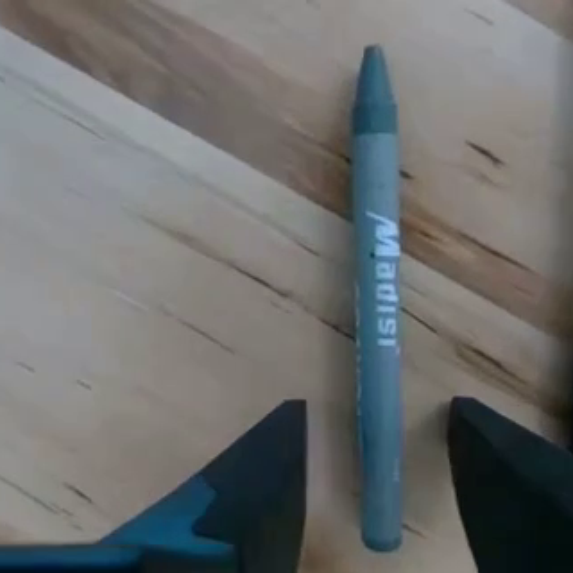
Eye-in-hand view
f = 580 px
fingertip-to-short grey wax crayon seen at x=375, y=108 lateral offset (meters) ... left by 0.004
